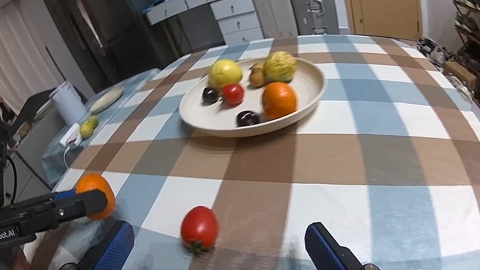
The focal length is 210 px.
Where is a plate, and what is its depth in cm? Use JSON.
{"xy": [108, 98], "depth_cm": 88.0}
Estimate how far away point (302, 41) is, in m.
0.41
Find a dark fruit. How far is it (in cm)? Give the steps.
Pixel: (246, 118)
Endpoints: (236, 120), (258, 116)
Span in the image = √((258 - 236)² + (120 - 116)²) = 22 px
Physical span ≈ 2.4 cm
Distance from the camera = focal length × physical span / span in the image = 210 × 2.4 / 22 = 22.9 cm
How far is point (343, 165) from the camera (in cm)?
16.5
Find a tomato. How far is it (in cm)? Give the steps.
Pixel: (200, 225)
Endpoints: (181, 238), (216, 221)
Span in the image = √((216 - 181)² + (238 - 221)²) = 39 px
Physical span ≈ 2.8 cm
Distance from the camera = focal length × physical span / span in the image = 210 × 2.8 / 39 = 15.1 cm
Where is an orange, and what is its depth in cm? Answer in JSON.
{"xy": [278, 96], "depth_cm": 19.9}
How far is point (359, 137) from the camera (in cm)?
17.9
